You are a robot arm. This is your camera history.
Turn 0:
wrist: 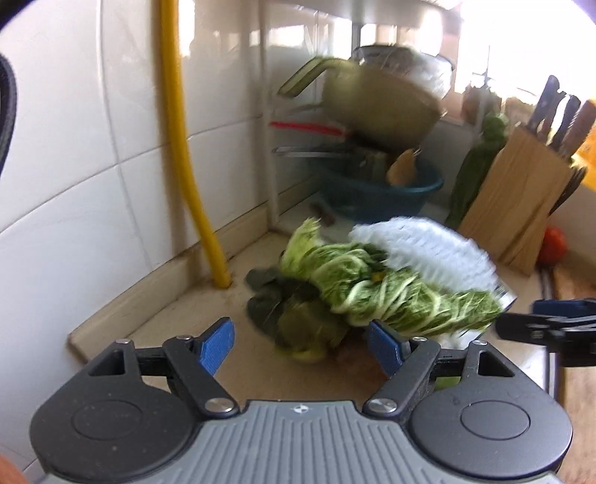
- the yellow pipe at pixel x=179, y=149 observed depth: 25 cm
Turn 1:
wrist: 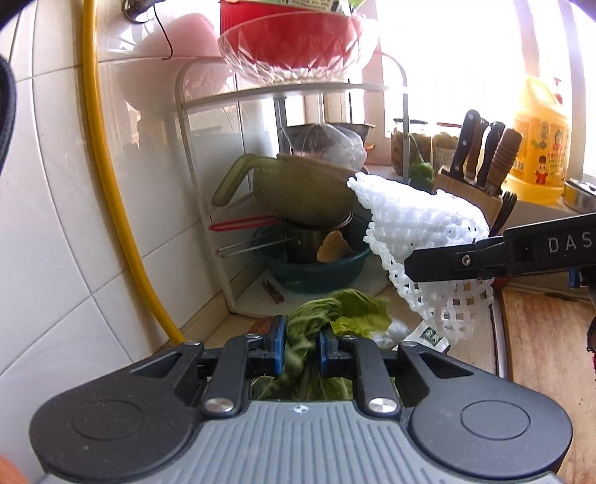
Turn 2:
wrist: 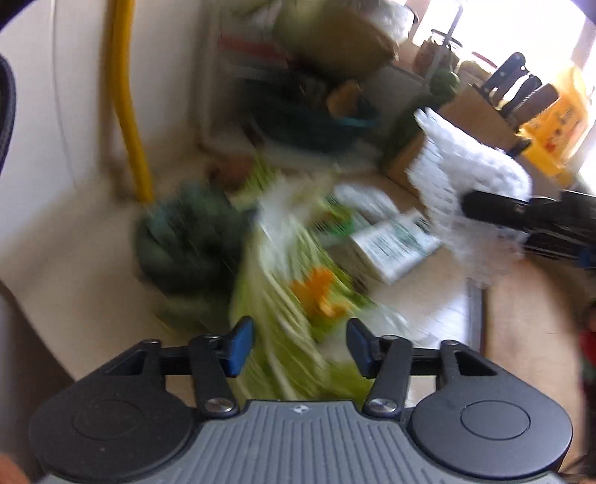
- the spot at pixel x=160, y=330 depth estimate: 22 cm
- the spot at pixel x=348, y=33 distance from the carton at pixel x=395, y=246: 26 cm
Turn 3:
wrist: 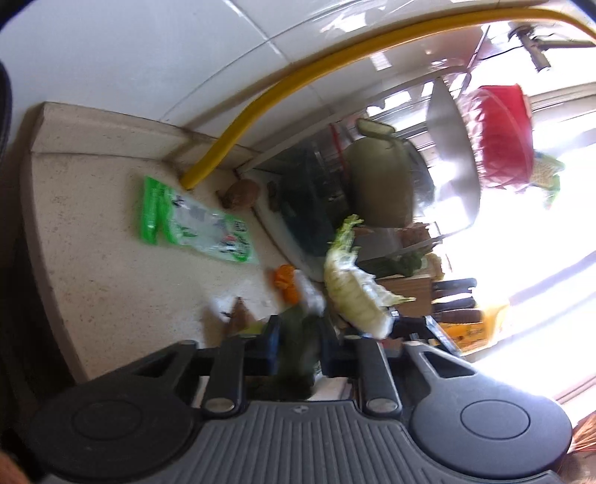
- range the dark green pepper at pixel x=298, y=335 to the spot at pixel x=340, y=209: 39 cm
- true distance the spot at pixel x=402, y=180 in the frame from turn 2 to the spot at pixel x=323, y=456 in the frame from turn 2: 46 cm
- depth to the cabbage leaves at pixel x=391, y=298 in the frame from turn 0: 18 cm
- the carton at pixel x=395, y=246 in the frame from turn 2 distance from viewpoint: 30 cm
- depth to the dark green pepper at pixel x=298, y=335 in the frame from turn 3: 11 cm
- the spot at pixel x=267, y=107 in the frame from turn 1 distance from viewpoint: 48 cm
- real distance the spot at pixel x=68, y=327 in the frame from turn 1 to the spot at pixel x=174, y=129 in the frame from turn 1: 27 cm
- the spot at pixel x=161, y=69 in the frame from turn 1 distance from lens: 26 cm
